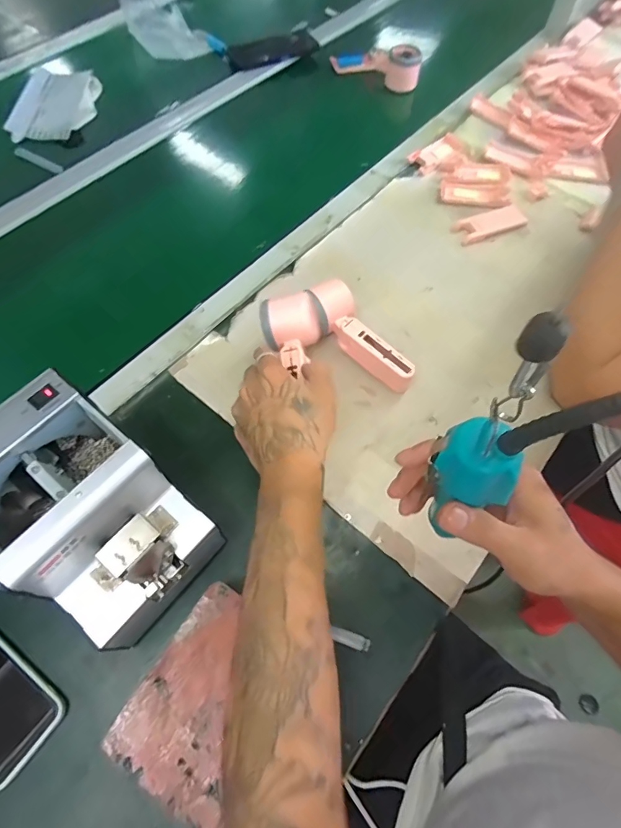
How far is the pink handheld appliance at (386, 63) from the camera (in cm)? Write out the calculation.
Edges: (333, 70), (422, 55)
Physical size ≈ 16.6 cm
Size in pixels = √((422 − 333)² + (70 − 55)²) = 90 px
Focal length ≈ 450 px
Depth = focal length × physical size ÷ size in pixels = 450 × 16.6 ÷ 90 = 83.0 cm
